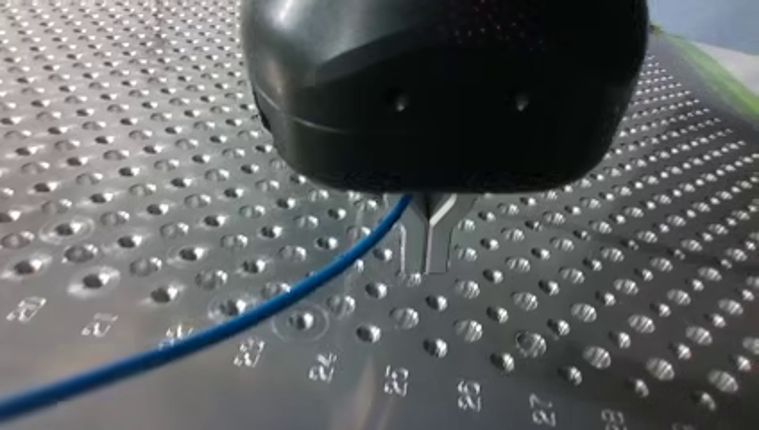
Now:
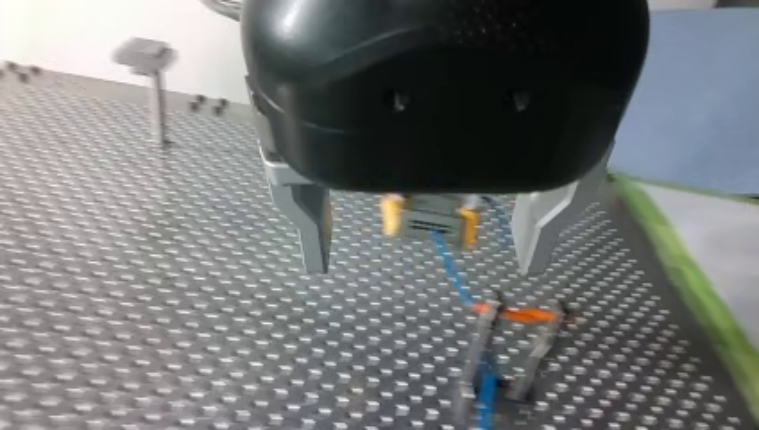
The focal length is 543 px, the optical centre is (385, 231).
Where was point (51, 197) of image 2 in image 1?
out of view
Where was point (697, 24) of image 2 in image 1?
out of view
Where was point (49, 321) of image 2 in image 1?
out of view
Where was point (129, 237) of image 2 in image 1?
out of view
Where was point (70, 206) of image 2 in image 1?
out of view
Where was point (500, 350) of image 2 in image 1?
hidden
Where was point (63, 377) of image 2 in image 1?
out of view
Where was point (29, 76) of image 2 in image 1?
out of view
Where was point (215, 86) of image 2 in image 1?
out of view
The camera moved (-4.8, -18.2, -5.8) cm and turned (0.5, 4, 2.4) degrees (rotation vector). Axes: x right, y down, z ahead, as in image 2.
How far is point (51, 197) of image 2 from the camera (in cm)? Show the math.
In image 1: out of view, so can't triangulate
Depth: about 48.6 cm
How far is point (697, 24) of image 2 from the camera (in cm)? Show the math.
In image 1: out of view, so can't triangulate
Depth: about 104.3 cm
